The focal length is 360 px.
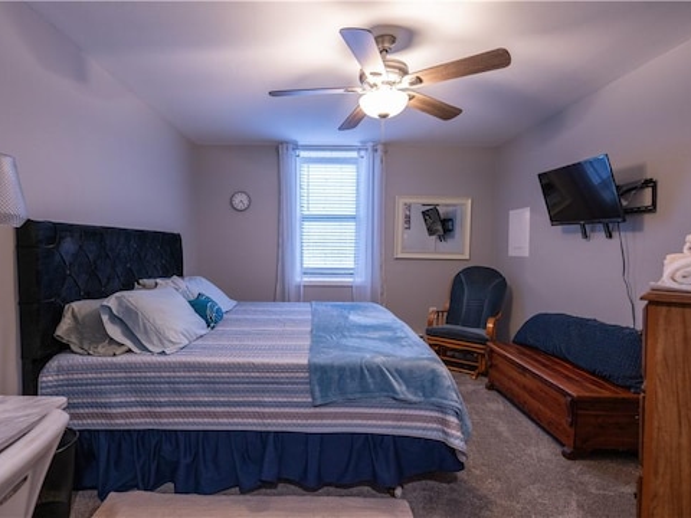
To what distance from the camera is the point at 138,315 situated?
1.84m

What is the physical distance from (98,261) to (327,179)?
8.99ft

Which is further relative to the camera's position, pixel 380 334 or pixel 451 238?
pixel 451 238

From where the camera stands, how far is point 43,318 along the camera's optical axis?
5.49ft

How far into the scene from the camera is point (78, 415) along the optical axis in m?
1.67

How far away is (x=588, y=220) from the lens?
9.04 feet

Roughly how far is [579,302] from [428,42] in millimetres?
2319

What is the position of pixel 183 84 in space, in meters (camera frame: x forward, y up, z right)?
(2.56, 1.27, -1.19)

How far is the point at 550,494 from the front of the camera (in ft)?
6.32

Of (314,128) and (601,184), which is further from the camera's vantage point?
(314,128)

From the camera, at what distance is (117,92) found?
245 centimetres

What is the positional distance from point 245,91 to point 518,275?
3210 mm

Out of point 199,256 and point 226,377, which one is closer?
point 226,377

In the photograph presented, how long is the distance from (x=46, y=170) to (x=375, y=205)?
310 centimetres

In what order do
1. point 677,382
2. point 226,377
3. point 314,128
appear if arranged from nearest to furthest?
point 677,382 → point 226,377 → point 314,128

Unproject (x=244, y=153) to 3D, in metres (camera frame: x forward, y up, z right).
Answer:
(4.22, 1.25, -1.22)

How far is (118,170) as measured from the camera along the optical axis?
248 cm

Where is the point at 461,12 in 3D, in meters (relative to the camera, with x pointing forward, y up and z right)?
(1.85, 1.23, 0.57)

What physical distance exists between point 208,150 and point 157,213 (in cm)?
136

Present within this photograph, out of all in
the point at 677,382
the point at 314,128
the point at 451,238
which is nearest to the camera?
the point at 677,382

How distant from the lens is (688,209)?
2186mm

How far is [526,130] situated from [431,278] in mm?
1845

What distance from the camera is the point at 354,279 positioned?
14.2 feet
